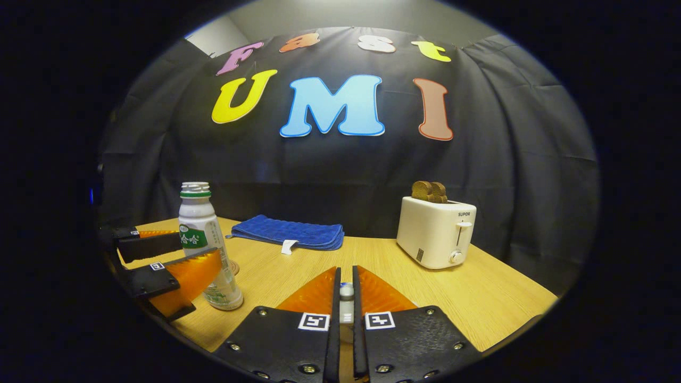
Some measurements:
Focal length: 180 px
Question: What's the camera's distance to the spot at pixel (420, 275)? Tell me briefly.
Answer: From the lens, the spot at pixel (420, 275) is about 29 centimeters away.

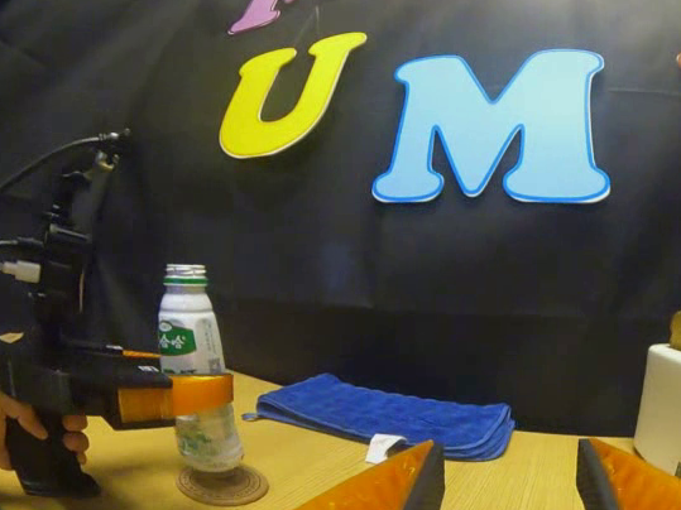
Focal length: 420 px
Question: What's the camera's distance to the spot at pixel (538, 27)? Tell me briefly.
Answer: From the lens, the spot at pixel (538, 27) is about 56 centimeters away.

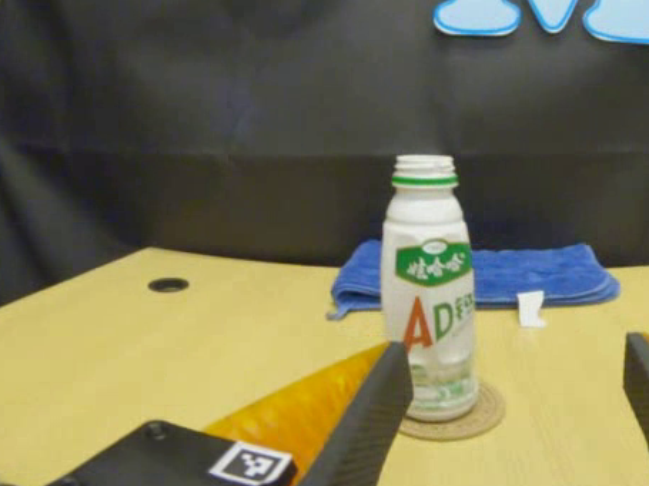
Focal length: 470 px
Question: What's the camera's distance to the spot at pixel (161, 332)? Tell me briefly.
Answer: From the lens, the spot at pixel (161, 332) is about 50 centimeters away.

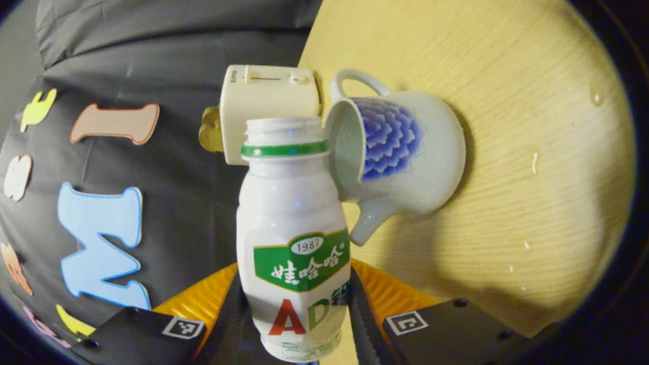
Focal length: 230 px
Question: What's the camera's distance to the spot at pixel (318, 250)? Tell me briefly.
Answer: From the lens, the spot at pixel (318, 250) is about 9 centimeters away.

